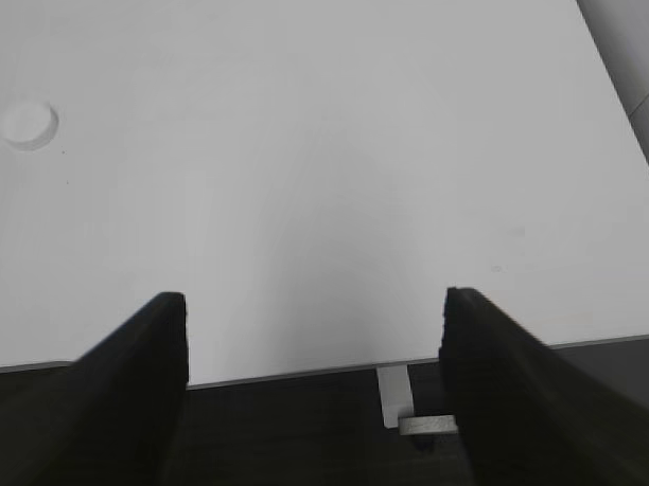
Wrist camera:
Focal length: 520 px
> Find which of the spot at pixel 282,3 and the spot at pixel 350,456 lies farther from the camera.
The spot at pixel 350,456
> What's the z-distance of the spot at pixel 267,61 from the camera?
Around 44.1 cm
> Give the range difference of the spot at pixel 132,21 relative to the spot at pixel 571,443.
Around 38.6 cm
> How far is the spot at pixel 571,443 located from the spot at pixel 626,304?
Around 34.8 cm
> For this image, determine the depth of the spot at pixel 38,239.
Around 37.5 cm
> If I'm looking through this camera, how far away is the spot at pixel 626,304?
Around 36.7 cm
